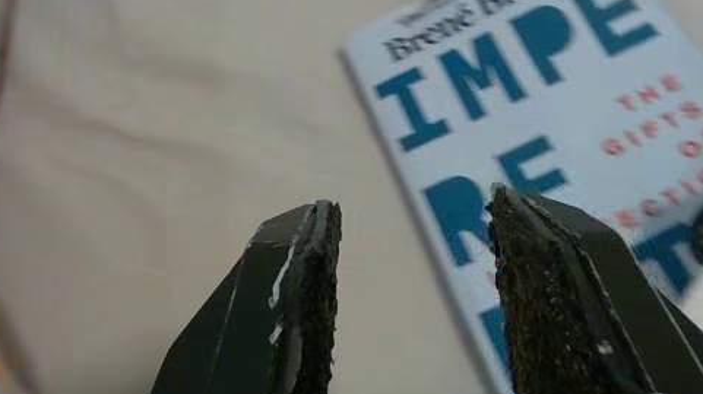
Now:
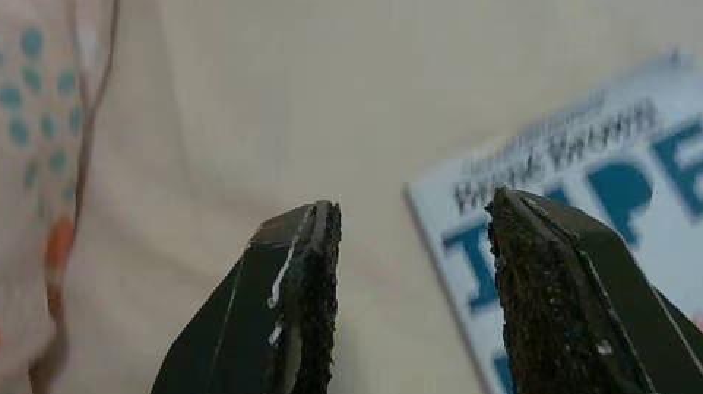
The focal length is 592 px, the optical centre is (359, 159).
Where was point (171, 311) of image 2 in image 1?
[100, 168]
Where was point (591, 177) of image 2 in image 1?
[514, 22]
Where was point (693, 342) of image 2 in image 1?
on the gripper
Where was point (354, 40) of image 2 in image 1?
out of view
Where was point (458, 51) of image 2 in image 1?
out of view
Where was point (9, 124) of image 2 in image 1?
out of view
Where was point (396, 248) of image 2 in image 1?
[330, 98]
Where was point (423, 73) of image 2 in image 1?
out of view
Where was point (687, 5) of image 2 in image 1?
out of view
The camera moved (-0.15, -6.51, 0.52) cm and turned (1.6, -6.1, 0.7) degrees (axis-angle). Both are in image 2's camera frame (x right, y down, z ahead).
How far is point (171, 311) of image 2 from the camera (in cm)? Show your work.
Match in image 1: (100, 168)
Lens distortion: small
Without the rotation = (100, 168) rotated by (-1.6, 6.1, -0.7) degrees = (172, 187)
Disparity in y = 187 - 311 = -124 px
Pixels from centre = 187 - 159 = 28 px
Depth = (focal length * move down - pixels from centre * move ahead) / disparity = (592 * (-6.51) - 28 * 0.52) / (-124) = (-3853.92 - 14.56) / (-124) = -3868.48 / (-124) = 31.2 cm
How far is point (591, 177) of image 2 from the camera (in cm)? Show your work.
Match in image 1: (514, 22)
Lens distortion: small
Without the rotation = (514, 22) rotated by (-1.6, 6.1, -0.7) degrees = (581, 33)
Disparity in y = 33 - 177 = -144 px
Pixels from centre = 33 - 159 = -126 px
Depth = (focal length * move down - pixels from centre * move ahead) / disparity = (592 * (-6.51) - (-126) * 0.52) / (-144) = (-3853.92 - (-65.52)) / (-144) = -3788.4 / (-144) = 26.3 cm
